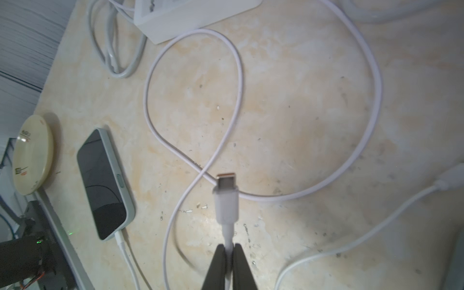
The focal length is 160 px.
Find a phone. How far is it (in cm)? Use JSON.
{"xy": [110, 201], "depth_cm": 22.4}
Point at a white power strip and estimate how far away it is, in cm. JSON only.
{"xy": [163, 18], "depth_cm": 18.5}
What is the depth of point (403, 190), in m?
0.113
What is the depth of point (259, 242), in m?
0.149
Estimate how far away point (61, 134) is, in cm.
31.0
